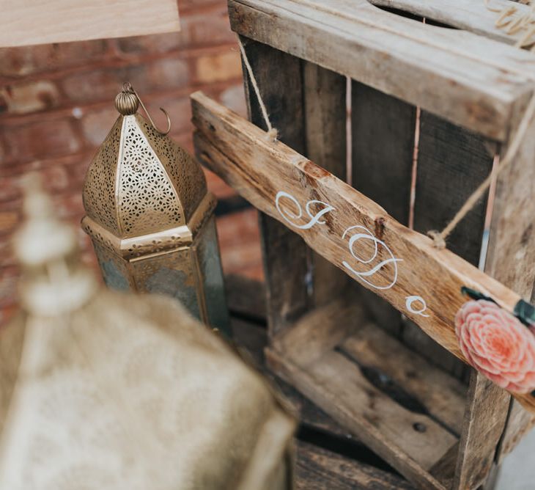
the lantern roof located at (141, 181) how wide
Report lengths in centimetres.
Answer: roughly 14.5 centimeters
